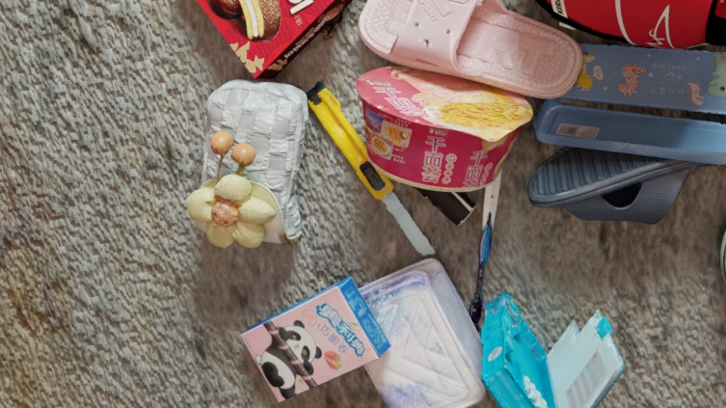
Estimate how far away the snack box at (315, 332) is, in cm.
94.9
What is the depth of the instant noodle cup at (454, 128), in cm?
89.3
